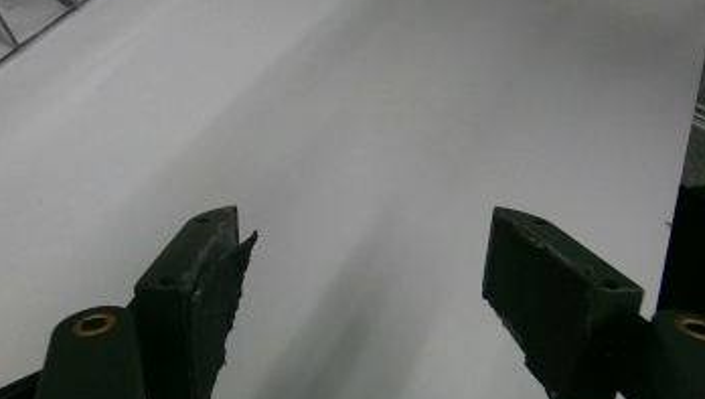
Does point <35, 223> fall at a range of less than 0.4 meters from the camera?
yep

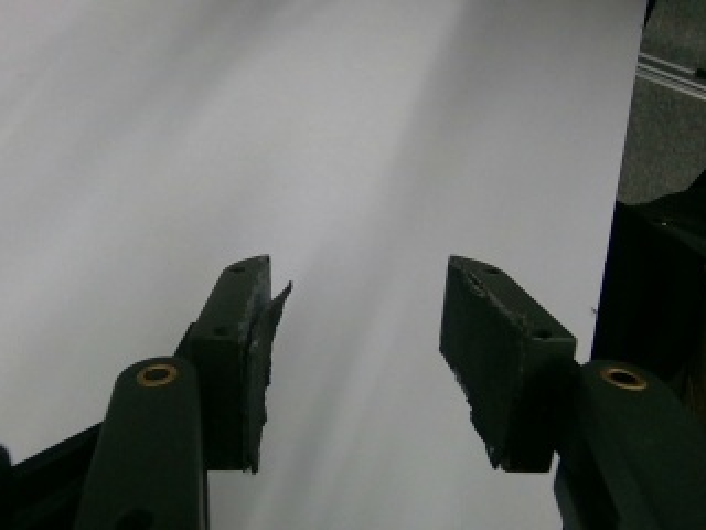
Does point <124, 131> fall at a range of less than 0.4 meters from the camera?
yep

